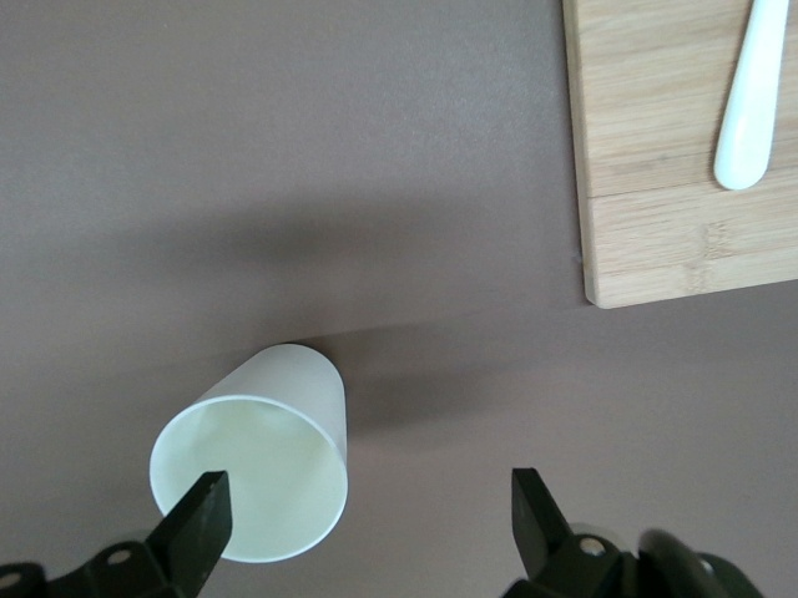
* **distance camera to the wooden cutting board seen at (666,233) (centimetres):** 23
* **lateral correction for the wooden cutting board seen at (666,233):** right
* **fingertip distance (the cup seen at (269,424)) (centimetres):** 11
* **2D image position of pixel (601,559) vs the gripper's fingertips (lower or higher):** lower
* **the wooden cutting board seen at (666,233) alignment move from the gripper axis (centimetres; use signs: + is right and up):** [14, 8]
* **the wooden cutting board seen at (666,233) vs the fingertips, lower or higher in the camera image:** higher
